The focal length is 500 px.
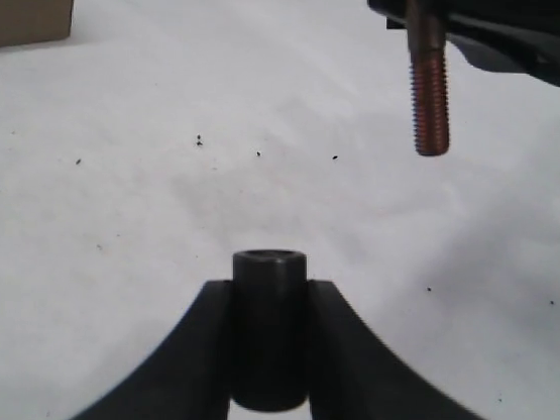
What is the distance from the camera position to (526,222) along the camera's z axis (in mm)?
395

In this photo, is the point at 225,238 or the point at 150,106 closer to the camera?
the point at 225,238

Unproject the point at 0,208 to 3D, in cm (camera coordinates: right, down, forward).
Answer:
(-13.9, -0.1, 24.5)

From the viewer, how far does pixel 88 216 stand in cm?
26.0

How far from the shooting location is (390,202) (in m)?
0.36

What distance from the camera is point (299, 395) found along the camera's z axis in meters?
0.11

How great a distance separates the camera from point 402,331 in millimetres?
275

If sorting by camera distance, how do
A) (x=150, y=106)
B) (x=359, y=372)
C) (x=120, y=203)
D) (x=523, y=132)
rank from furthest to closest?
(x=523, y=132), (x=150, y=106), (x=120, y=203), (x=359, y=372)

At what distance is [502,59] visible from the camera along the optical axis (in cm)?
16.4

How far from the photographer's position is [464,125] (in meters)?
0.49

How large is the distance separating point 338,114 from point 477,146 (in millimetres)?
139

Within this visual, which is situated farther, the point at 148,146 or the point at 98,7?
the point at 98,7

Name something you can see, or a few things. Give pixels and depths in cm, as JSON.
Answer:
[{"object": "upright black sleeve", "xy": [268, 330], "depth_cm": 10.5}]

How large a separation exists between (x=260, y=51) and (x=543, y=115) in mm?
338

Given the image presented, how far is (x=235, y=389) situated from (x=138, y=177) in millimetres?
207

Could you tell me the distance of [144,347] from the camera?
22.1cm

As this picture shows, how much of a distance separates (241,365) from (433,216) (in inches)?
11.10

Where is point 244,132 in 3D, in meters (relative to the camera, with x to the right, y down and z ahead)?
(-0.026, -0.056, 0.360)
